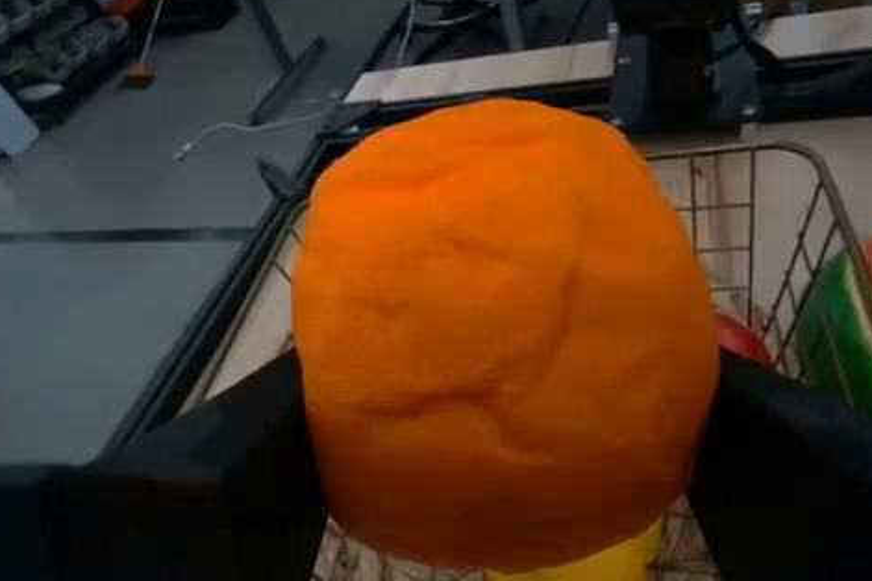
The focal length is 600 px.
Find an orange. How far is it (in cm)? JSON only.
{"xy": [504, 330], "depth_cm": 7.2}
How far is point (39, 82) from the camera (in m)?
3.314
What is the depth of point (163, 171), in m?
2.666
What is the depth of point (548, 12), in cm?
263.2
